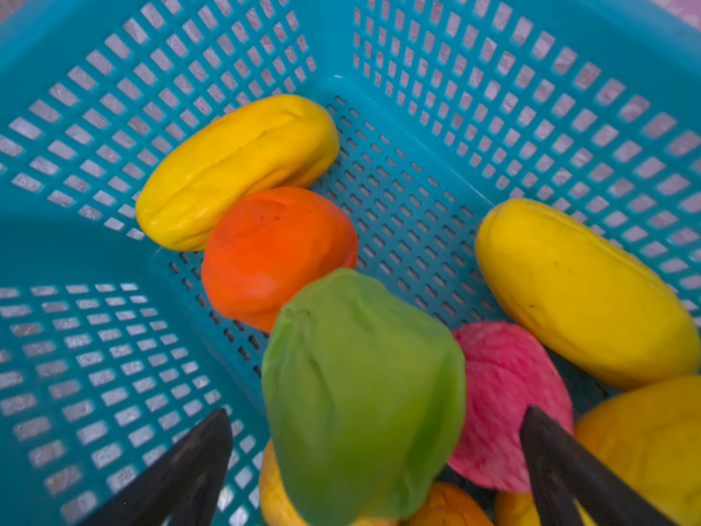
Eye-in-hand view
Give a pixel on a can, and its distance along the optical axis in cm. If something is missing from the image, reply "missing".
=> missing
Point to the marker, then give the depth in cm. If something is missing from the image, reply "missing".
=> missing
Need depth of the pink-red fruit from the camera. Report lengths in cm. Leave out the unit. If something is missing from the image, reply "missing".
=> 11.3
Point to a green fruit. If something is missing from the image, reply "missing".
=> (360, 387)
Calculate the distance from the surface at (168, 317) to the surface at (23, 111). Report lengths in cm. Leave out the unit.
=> 11.3
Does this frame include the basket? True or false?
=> true
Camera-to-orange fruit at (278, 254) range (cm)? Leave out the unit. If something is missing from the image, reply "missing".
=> 13.1
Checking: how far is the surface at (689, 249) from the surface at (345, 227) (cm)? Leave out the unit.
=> 15.6
